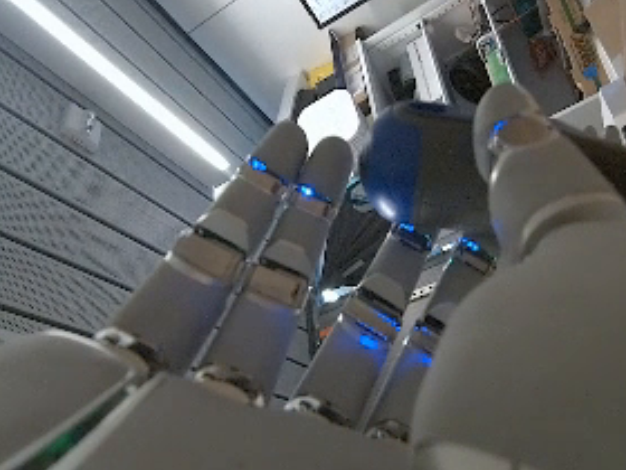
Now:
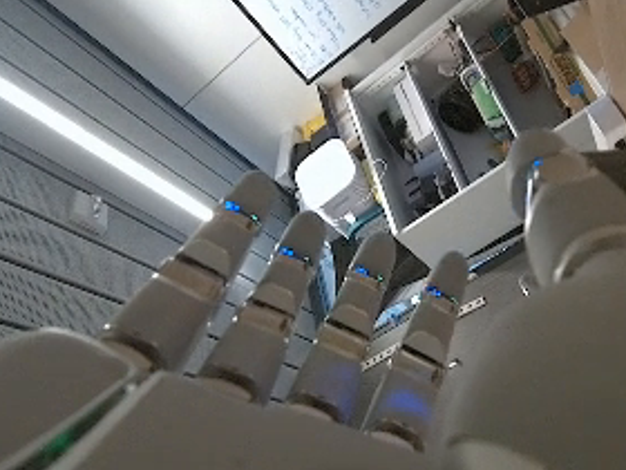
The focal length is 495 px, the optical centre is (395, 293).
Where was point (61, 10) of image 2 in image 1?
out of view
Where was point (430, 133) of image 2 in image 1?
[439, 97]
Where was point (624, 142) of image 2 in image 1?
out of view
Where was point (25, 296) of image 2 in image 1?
[8, 203]
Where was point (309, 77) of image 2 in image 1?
[322, 21]
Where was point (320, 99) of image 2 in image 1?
[331, 46]
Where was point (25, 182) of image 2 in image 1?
[16, 85]
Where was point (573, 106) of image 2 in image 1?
[585, 89]
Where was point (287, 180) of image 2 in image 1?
[288, 125]
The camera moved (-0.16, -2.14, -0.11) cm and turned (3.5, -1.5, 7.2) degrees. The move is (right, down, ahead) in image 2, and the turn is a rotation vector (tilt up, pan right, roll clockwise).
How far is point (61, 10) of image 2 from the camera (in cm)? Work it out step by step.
Match in image 1: out of view, so can't triangulate
Depth by eye ≈ 210.1 cm
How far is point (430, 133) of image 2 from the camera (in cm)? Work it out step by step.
Match in image 1: (439, 97)
Lens distortion: small, but non-square pixels can throw off triangulation
Depth by eye ≈ 235.3 cm
